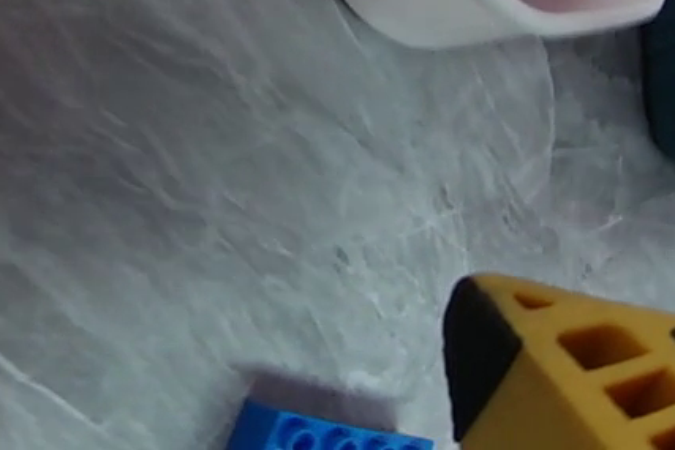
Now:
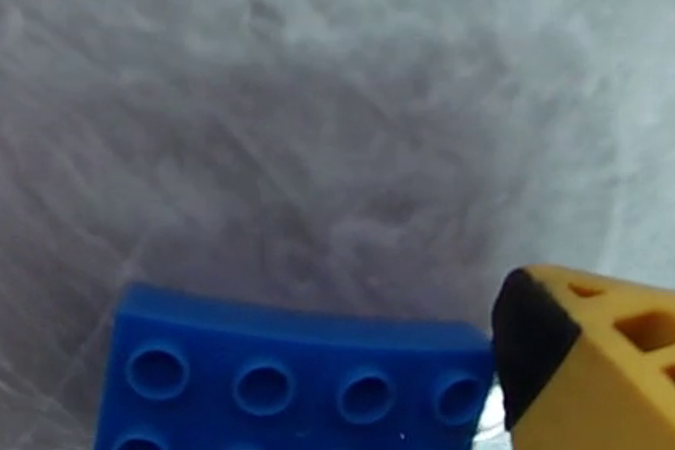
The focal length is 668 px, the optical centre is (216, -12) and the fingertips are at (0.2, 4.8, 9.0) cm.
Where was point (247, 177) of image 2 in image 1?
[316, 344]
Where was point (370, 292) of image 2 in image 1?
[358, 411]
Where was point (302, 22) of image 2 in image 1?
[356, 264]
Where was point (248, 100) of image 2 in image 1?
[325, 302]
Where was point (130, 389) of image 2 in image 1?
out of view
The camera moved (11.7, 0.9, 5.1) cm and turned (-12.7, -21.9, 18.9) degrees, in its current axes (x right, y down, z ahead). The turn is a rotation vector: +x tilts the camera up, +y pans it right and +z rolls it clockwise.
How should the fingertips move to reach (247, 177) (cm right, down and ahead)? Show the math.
In image 1: (316, 344)
Lens distortion: too large to triangulate
Depth by eye ≈ 11.2 cm
Right of the camera = (x - centre x) * depth / focal length = (247 - 216) * 11.2 / 668 = 0.5 cm
Down from the camera = (y - centre y) * depth / focal length = (177 - (-12)) * 11.2 / 668 = 3.2 cm
From the fingertips = (right, down, depth) - fingertips = (0.5, 3.2, 11.2) - (0.2, 4.8, 9.0) = (0.3, -1.6, 2.2) cm
If I closed now, would that point be between the fingertips? no
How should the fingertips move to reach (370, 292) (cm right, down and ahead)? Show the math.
In image 1: (358, 411)
Lens distortion: too large to triangulate
Depth by eye ≈ 10.8 cm
Right of the camera ≈ 2.8 cm
Down from the camera ≈ 5.5 cm
From the fingertips = (right, down, depth) - fingertips = (2.8, 5.5, 10.8) - (0.2, 4.8, 9.0) = (2.6, 0.7, 1.8) cm
If I closed now, would that point be between the fingertips? maybe
